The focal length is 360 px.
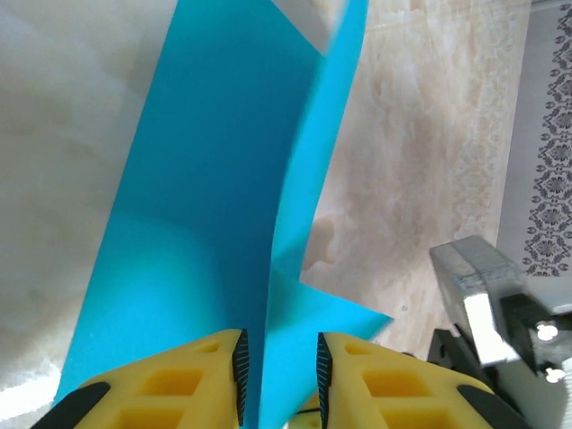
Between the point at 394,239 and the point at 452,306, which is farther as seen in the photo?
the point at 394,239

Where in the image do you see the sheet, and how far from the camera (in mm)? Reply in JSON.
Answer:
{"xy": [214, 178], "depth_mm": 132}

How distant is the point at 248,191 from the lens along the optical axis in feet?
0.476

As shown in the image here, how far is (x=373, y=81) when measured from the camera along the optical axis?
21.8 cm

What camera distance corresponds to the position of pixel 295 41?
6.10 inches

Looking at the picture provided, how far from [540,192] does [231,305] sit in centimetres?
72.0

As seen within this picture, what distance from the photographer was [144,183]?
0.111 m

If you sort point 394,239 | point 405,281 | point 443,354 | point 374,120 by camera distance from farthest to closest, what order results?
point 405,281 > point 394,239 > point 374,120 > point 443,354

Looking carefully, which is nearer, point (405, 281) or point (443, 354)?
point (443, 354)

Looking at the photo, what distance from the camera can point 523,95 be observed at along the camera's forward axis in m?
0.683

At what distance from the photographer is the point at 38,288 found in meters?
0.091

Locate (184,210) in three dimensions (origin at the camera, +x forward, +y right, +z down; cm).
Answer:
(12.3, -3.5, -0.1)

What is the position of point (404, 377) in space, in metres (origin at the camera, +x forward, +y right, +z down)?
(0.072, 0.024, 0.033)

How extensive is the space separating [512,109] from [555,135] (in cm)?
13.1

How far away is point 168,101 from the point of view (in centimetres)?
11.4

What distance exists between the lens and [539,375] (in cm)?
12.5

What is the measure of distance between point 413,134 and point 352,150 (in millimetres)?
97

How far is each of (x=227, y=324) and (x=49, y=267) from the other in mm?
71
